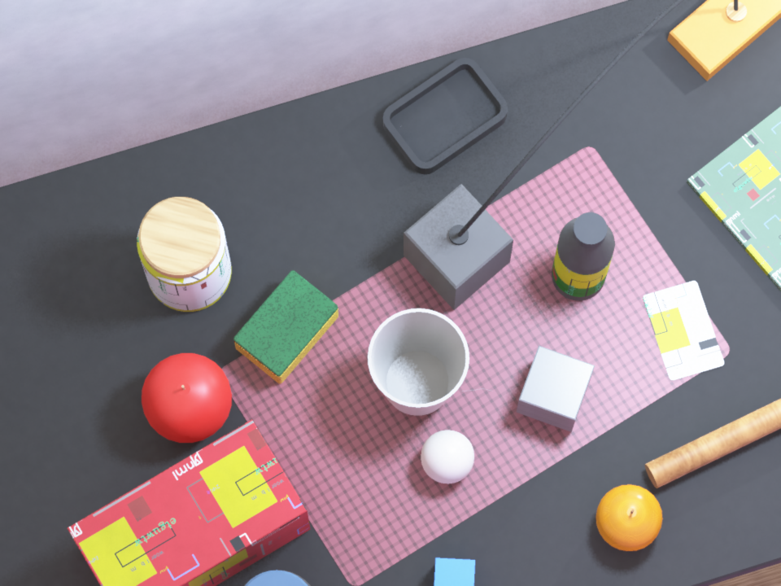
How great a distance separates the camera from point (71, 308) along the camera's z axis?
2573 mm

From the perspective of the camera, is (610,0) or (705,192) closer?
(705,192)

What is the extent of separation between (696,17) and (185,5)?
1.643 feet

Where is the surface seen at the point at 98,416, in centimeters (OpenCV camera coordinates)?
(-27.3, 11.5, 254.7)

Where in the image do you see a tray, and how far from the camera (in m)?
(445, 115), 2.619 m

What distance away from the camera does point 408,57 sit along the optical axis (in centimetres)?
303.7

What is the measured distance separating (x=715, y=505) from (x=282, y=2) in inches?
26.81

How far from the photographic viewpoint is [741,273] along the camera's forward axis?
2.582 m

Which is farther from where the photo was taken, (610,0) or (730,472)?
(610,0)

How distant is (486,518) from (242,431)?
9.88 inches

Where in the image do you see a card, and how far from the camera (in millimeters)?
(683, 330), 2567 millimeters

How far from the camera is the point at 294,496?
2.428 metres

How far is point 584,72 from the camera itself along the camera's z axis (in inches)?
103.68

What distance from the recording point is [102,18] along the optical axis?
264.8 cm

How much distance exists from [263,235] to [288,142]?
9.6 cm

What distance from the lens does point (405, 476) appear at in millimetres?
2532

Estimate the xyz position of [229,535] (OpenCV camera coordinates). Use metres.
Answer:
(-0.143, 0.215, 2.419)

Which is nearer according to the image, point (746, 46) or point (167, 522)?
point (167, 522)

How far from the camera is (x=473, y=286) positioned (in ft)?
8.362
